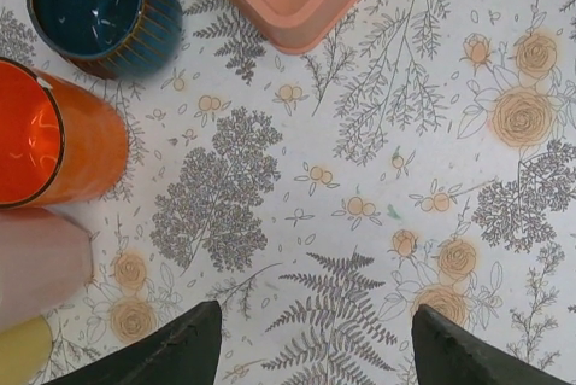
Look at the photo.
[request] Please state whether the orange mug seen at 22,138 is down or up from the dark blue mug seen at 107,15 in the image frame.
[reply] down
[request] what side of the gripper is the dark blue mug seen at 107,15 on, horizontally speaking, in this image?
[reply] left
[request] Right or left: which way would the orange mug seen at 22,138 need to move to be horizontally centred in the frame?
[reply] right
